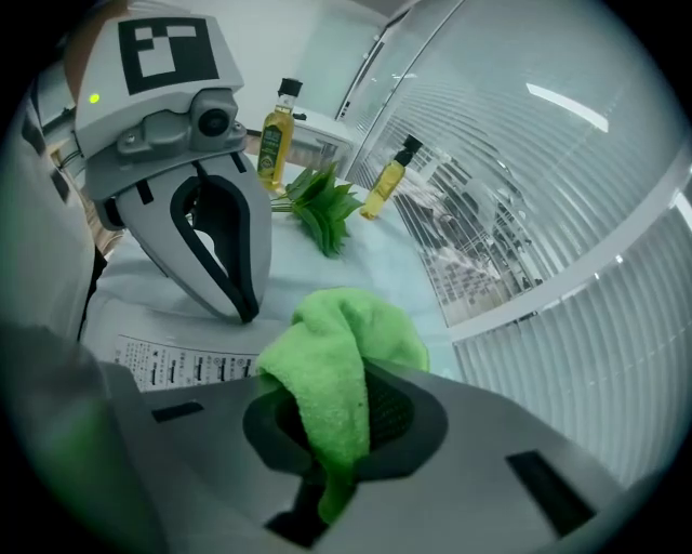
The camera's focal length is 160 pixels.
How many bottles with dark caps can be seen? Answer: Two bottles
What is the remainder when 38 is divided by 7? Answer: The remainder when 38 is divided by 7 is 3.
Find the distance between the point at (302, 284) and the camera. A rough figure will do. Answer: 22 centimeters.
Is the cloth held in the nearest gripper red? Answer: No, the cloth in the nearest gripper is green.
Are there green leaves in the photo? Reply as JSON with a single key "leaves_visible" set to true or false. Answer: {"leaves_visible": true}
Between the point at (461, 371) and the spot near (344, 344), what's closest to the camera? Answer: The spot near (344, 344).
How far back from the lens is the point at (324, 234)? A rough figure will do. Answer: 25 centimeters.
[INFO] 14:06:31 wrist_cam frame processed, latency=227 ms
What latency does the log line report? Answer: The log line reports a latency of 227 ms.
